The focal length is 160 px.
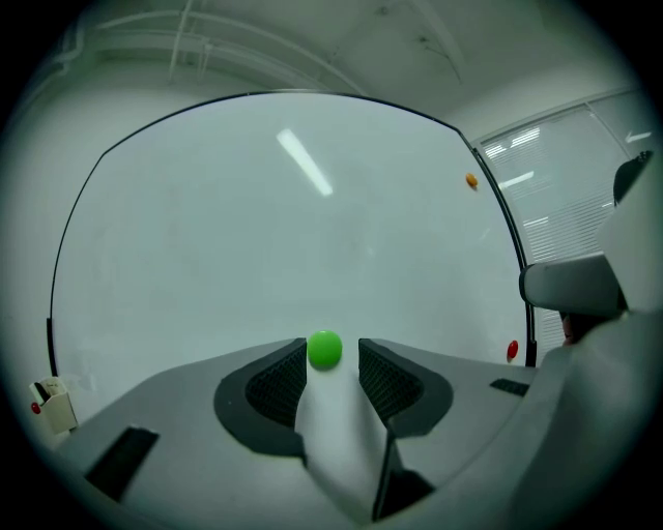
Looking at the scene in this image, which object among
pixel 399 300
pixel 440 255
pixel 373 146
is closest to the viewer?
pixel 399 300

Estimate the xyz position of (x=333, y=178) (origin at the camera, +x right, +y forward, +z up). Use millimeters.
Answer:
(-1, 177, 104)

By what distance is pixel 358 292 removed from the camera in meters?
0.145

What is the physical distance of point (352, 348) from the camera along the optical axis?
13.1 cm

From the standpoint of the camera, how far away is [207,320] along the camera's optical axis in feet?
0.391

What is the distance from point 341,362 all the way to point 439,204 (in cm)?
23.8

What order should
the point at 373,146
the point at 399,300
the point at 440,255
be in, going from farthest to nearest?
the point at 373,146, the point at 440,255, the point at 399,300

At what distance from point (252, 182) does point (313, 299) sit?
0.503 feet

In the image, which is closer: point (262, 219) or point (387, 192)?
point (262, 219)

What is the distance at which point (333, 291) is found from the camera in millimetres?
142

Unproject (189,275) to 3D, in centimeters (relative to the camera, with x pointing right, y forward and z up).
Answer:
(-14.8, 12.6, -1.2)

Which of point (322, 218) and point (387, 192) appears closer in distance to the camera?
point (322, 218)

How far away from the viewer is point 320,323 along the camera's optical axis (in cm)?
13.3

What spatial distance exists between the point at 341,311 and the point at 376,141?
10.30 inches

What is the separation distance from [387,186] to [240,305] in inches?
8.51

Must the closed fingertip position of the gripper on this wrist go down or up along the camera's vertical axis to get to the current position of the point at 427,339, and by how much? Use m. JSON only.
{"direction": "down", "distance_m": 0.026}

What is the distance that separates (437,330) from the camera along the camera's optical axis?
145 millimetres

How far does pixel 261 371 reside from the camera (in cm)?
5.6

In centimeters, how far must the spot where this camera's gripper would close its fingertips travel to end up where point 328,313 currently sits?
3.1

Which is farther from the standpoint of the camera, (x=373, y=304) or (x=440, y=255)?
(x=440, y=255)

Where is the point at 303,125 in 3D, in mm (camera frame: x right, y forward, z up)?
(-50, 201, 224)

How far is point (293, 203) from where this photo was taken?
161 mm

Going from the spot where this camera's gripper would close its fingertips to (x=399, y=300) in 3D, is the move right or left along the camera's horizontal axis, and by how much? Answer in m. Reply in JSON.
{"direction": "right", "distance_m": 0.058}

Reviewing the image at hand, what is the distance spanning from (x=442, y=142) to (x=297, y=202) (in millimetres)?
362

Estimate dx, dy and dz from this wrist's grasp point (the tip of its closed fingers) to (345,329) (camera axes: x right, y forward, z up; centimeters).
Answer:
(0.3, 2.5, -0.6)

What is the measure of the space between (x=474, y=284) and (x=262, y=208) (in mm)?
281

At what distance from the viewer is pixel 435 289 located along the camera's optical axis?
157 mm
